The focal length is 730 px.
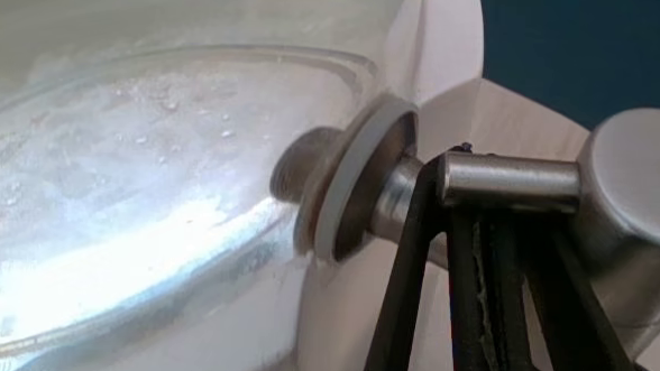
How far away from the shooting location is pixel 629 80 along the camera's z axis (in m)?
0.883

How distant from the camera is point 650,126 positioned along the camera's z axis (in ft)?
0.333

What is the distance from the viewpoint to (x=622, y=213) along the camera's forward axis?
0.302 feet

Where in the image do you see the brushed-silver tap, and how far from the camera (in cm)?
[659, 205], 9.2 cm

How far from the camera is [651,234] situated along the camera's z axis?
0.090m

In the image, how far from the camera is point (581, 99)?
33.82 inches

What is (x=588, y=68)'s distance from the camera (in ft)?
2.923

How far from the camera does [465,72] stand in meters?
0.163

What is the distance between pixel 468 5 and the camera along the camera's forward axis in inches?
6.76
